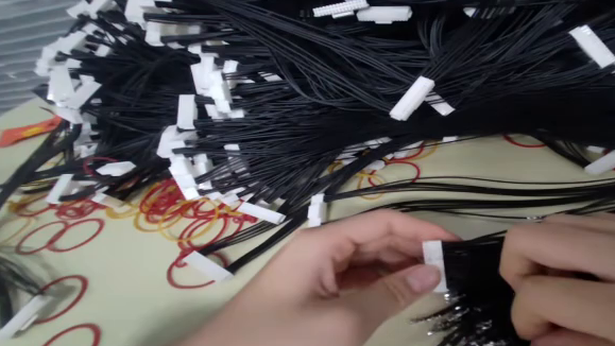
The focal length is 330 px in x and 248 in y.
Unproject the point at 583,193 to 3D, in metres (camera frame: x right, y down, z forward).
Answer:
(0.161, 0.017, 0.165)

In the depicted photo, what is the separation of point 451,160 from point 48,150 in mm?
319

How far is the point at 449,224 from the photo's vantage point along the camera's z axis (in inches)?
7.23

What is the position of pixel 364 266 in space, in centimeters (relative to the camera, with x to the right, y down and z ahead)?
(3.0, 6.4, 17.2)

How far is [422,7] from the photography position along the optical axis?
0.188m

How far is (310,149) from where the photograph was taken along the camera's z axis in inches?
8.88

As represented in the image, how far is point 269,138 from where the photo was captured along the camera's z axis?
221 mm

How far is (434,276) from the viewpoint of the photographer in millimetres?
139

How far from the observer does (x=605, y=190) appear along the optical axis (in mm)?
161

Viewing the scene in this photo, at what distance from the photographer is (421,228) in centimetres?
14.6

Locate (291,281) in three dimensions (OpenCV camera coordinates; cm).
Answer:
(-0.4, 5.3, 13.0)

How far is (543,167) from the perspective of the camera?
189 mm

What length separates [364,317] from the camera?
0.118m

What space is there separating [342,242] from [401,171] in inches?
4.48
